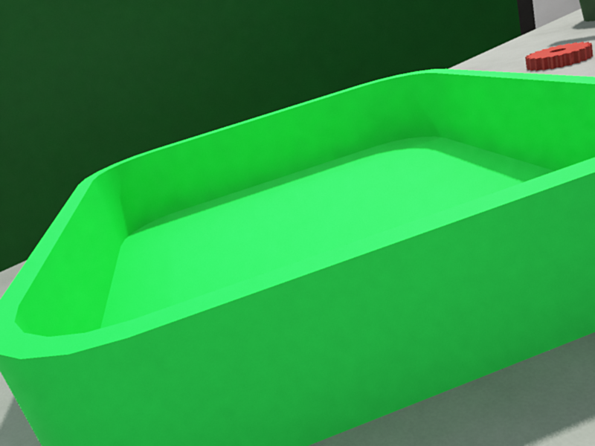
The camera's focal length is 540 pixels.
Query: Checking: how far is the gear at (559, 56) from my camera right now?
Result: Roughly 42.3 cm.
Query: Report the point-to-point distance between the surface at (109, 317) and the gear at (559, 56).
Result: Close to 38.5 cm.
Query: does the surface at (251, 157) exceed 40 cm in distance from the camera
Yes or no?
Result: no
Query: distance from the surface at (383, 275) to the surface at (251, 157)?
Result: It comes to 22.4 cm.
